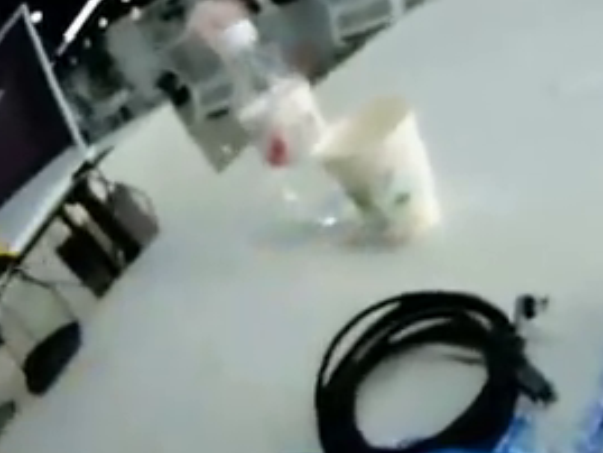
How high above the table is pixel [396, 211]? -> About 3 centimetres
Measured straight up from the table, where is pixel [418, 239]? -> About 0 centimetres
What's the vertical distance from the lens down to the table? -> About 18 centimetres
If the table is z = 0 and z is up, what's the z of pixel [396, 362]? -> About 0 centimetres
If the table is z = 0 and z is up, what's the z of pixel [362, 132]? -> About 7 centimetres
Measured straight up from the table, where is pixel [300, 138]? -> About 8 centimetres
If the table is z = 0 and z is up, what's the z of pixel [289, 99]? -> About 11 centimetres
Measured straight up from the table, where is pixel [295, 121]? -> About 9 centimetres
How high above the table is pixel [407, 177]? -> About 5 centimetres
